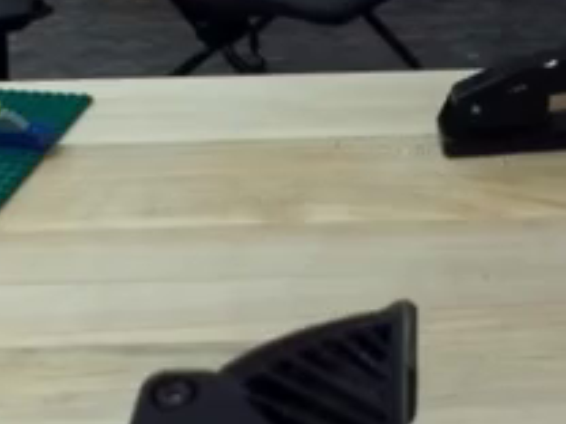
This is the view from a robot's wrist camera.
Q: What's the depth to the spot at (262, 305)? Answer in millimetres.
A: 473 mm
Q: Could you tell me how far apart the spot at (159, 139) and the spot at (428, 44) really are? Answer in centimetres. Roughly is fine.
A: 221 cm
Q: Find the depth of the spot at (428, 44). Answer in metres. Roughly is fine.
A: 2.73 m
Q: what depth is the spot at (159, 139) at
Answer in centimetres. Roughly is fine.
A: 62 cm
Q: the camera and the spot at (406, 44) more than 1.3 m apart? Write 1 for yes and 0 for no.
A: 1
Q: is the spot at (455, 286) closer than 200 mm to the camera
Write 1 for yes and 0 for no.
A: 0
